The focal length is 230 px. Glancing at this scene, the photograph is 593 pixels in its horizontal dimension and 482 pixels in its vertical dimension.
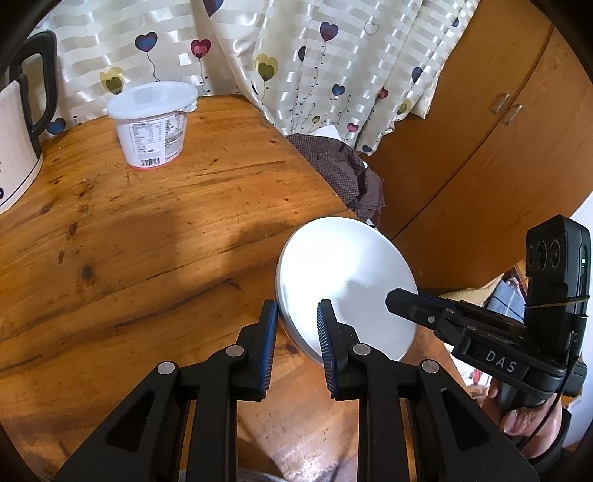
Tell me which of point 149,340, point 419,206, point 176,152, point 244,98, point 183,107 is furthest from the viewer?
point 419,206

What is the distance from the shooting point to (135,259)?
0.581ft

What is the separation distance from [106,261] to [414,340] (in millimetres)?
343

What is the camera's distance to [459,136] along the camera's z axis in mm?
562

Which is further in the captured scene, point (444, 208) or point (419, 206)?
point (419, 206)

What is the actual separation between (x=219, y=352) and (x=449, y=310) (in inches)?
5.30

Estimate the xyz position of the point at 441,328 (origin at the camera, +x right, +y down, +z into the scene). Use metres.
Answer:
(0.092, 0.050, 0.115)

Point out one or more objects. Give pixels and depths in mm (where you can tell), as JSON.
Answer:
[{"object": "scratched wooden table", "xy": [148, 230], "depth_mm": 197}, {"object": "wooden cabinet", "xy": [482, 130]}, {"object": "white lidded tub", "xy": [152, 124], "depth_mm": 184}, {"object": "pale curtain", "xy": [297, 56], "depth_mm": 382}]

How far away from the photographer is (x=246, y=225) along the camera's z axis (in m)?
0.24

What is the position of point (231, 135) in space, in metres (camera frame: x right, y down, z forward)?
(-0.102, -0.182, 0.324)

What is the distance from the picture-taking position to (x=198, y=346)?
160 millimetres

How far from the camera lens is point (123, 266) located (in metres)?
0.17

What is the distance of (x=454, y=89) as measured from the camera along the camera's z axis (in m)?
0.49

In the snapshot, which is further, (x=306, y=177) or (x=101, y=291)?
(x=306, y=177)

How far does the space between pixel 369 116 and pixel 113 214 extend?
0.82 m

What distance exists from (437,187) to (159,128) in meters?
0.86

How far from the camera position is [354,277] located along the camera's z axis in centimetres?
17.9

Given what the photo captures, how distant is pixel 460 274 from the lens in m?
0.74
